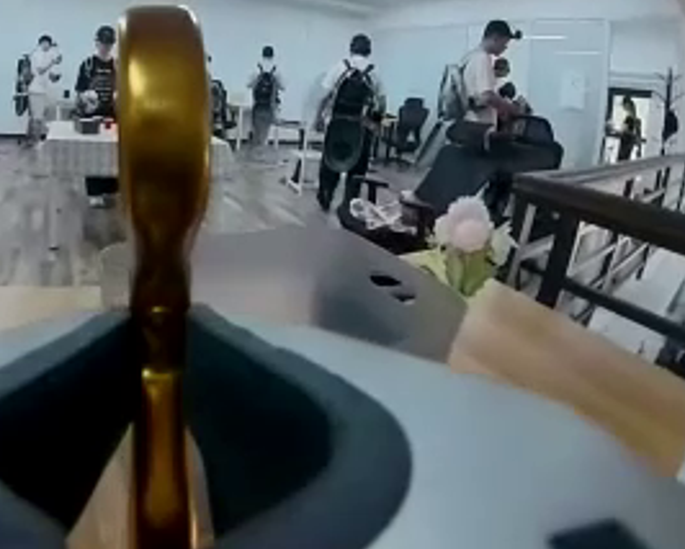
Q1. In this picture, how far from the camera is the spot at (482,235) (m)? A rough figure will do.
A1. about 0.61m

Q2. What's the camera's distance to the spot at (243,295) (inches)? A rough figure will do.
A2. about 22in

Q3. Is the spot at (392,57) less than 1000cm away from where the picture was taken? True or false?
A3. true

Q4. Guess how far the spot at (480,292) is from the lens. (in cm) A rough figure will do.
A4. about 108cm

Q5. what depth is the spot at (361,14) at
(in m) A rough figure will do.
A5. about 5.71m

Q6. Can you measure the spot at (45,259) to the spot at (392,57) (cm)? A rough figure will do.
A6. about 599cm

